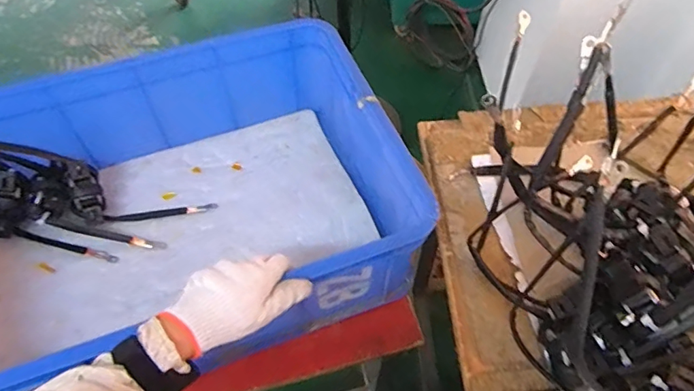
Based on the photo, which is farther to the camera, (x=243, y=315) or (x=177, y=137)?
(x=177, y=137)

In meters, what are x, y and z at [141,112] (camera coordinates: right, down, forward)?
(-0.345, -0.140, 0.835)

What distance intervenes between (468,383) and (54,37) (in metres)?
2.607

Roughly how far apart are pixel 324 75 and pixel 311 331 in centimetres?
44.5

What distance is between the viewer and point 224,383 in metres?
0.650

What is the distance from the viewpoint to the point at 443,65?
2.206 metres

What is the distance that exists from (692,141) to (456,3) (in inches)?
47.44

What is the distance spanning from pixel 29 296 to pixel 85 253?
95 mm

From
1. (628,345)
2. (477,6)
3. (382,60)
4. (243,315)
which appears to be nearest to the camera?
(243,315)

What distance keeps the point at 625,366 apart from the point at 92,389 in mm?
571

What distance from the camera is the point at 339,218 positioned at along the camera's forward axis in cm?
79.0

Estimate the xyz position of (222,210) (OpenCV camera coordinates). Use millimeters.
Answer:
(-207, 26, 814)

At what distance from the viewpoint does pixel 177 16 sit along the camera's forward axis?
2550mm

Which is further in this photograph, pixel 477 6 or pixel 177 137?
pixel 477 6

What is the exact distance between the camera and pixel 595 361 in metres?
0.545

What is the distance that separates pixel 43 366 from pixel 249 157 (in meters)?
0.479

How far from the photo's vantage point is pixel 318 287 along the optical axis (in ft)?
2.053

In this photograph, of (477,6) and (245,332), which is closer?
(245,332)

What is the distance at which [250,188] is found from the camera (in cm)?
83.9

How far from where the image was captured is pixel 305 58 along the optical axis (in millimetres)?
838

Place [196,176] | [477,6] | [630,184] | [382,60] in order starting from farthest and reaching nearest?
[382,60]
[477,6]
[196,176]
[630,184]

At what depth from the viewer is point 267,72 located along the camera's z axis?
2.769 feet

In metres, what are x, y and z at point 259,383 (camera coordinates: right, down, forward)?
(-0.119, 0.258, 0.660)
